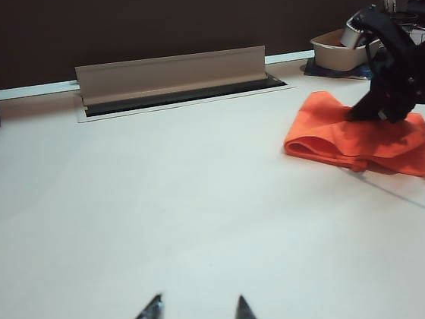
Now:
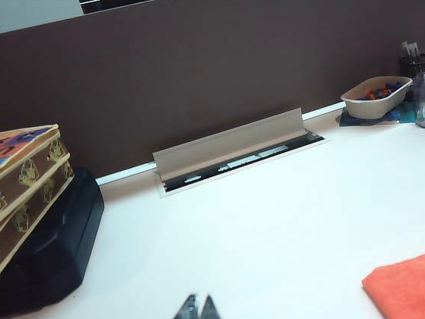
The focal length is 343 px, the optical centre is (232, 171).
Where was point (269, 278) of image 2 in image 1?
[209, 228]
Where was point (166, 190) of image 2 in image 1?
[87, 115]
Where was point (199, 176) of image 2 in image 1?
[133, 105]
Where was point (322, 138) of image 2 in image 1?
[285, 84]
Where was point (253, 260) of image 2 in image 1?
[190, 205]
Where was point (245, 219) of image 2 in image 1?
[186, 158]
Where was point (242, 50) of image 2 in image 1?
out of view
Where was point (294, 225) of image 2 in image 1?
[247, 169]
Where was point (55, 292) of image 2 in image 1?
out of view
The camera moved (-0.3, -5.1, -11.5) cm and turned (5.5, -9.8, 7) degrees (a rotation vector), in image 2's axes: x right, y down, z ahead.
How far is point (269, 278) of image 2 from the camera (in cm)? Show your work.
Same point in image 1: (209, 228)
Lens distortion: small
Without the rotation = (209, 228) rotated by (-5.5, 9.8, -7) degrees = (277, 262)
Shift in y = 262 - 278 = -16 px
Pixels from centre = 262 - 171 = 91 px
Depth = (focal length * move down - pixels from centre * move ahead) / shift = (343 * (-5.1) - 91 * (-11.5)) / (-16) = (-1749.3 - (-1046.5)) / (-16) = -702.8 / (-16) = 43.9 cm
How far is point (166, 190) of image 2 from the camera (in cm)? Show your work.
Same point in image 1: (87, 115)
Lens distortion: small
Without the rotation = (87, 115) rotated by (-5.5, 9.8, -7) degrees = (150, 164)
Shift in y = 164 - 190 = -26 px
Pixels from centre = 164 - 171 = -7 px
Depth = (focal length * move down - pixels from centre * move ahead) / shift = (343 * (-5.1) - (-7) * (-11.5)) / (-26) = (-1749.3 - 80.5) / (-26) = -1829.8 / (-26) = 70.4 cm
